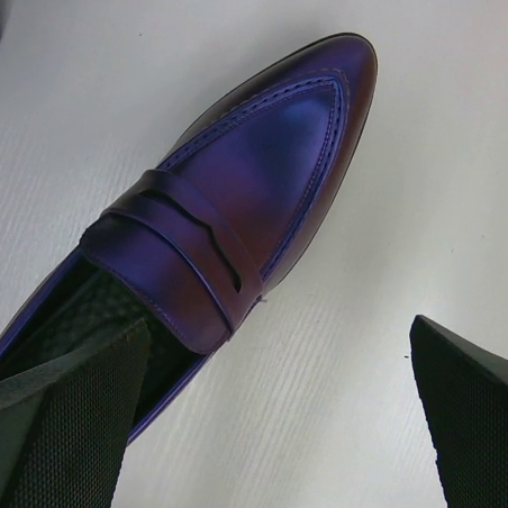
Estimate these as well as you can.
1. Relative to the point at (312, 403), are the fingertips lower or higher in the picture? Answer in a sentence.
The fingertips are higher in the picture.
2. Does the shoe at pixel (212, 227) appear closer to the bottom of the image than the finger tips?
No.
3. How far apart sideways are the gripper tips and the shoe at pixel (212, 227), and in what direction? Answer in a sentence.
The off-center distance of the shoe at pixel (212, 227) from the gripper centerline is 2.9 cm left.
